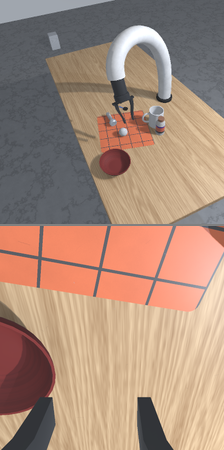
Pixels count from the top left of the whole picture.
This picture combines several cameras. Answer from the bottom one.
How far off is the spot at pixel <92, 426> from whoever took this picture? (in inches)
15.0 inches
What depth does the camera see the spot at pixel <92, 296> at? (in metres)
0.246 metres
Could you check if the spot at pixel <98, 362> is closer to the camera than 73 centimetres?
yes
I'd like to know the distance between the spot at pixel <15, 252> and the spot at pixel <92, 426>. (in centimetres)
27.4 centimetres
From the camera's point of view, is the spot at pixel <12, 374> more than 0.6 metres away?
no
